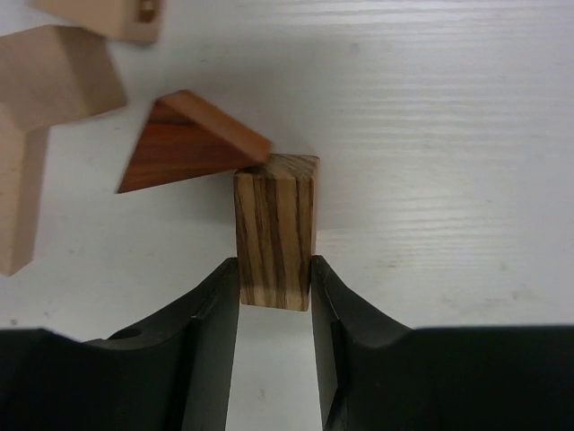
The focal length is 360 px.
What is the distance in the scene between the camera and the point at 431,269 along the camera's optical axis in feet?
0.56

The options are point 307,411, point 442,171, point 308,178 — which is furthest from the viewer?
point 307,411

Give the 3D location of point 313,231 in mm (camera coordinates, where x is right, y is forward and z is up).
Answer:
(10, 143, -5)

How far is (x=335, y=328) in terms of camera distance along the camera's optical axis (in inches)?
3.07

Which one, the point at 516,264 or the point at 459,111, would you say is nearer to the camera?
the point at 459,111

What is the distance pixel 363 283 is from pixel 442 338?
14.8 centimetres

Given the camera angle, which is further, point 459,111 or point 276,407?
point 276,407

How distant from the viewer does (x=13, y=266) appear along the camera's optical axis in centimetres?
17.5

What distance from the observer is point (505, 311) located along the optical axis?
178 millimetres

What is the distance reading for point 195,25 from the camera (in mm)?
133

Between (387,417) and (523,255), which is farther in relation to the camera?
(523,255)

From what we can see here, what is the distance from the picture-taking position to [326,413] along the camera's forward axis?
10.3cm

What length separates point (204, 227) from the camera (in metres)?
0.17

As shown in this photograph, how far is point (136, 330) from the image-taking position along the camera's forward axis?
2.96 inches

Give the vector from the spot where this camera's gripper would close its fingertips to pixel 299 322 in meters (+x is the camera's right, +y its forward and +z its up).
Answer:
(0.011, 0.043, -0.037)

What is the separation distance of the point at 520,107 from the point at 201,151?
123 millimetres

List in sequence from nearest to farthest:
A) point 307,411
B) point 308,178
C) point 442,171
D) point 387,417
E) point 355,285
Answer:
point 387,417 < point 308,178 < point 442,171 < point 355,285 < point 307,411

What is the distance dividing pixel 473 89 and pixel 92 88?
14.1 centimetres

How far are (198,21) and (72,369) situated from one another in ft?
0.42

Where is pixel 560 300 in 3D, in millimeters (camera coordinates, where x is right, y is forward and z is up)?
(134, 172, -40)

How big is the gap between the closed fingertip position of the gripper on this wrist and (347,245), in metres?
0.04

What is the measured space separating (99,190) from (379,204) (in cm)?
13.1

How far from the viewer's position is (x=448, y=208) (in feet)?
0.51

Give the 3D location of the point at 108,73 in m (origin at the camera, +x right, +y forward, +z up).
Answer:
(-0.069, 0.135, 0.056)

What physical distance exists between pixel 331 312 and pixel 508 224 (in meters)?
0.11

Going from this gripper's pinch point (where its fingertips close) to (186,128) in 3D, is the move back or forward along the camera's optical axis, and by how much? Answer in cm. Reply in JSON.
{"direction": "back", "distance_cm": 2.9}

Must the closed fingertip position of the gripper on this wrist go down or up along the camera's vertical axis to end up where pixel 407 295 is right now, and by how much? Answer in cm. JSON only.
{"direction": "down", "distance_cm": 2.0}
